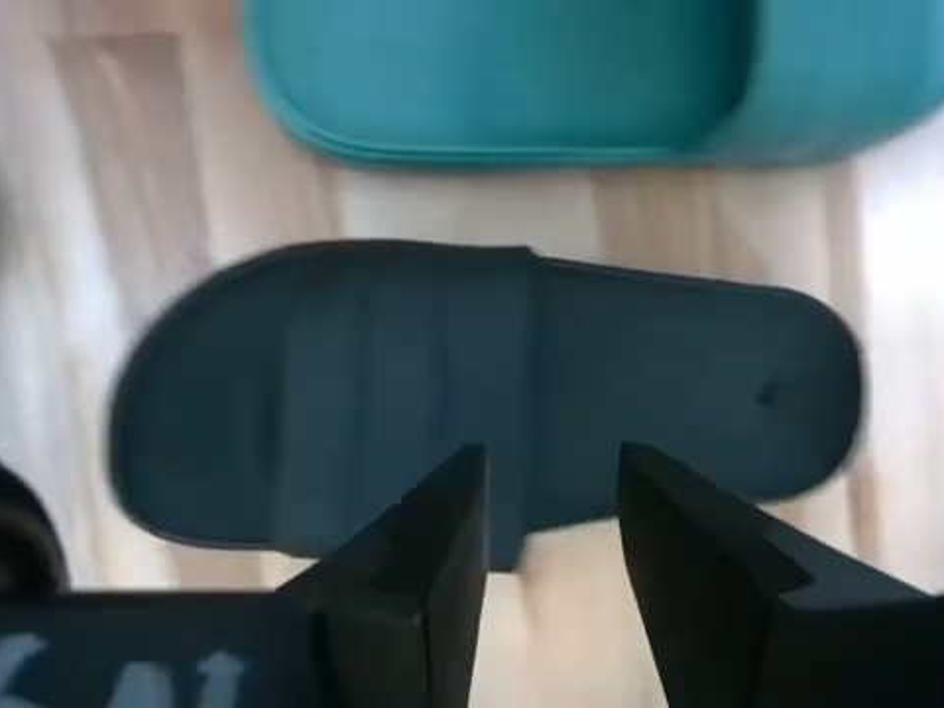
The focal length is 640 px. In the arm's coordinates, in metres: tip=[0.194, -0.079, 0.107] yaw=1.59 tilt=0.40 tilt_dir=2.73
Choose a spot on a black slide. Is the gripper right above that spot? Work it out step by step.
Black slide: pixel (358, 354)
Spot straight below the gripper: (471, 419)
Gap right in the picture ≈ -0.038 m
Gap up in the picture ≈ 0.022 m
Picture right, in the arm's axes = (cos(yaw), sin(yaw)) = (cos(1.59), sin(1.59)) = (-0.019, 1.000)
Picture up, in the arm's axes = (-sin(yaw), cos(yaw)) = (-1.000, -0.019)
Move = gap right * picture right + gap up * picture up = -0.038 * (-0.019, 1.000) + 0.022 * (-1.000, -0.019) = (-0.021, -0.038) m
Target = tip + move = (0.194, -0.079) + (-0.021, -0.038) = (0.173, -0.117) m
Distance to move = sqrt((-0.021)^2 + (-0.038)^2) = 0.043 m
Lined up (within 0.02 m)? 0.043 >= 0.02, so no
